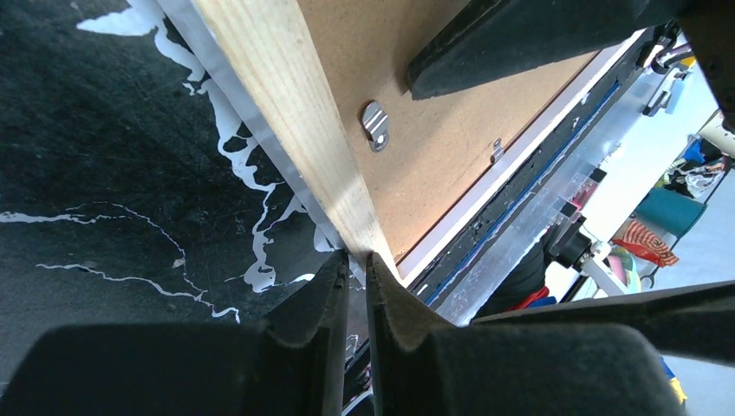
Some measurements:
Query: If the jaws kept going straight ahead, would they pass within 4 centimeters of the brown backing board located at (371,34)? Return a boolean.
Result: False
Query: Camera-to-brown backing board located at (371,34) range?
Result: 9.4 centimeters
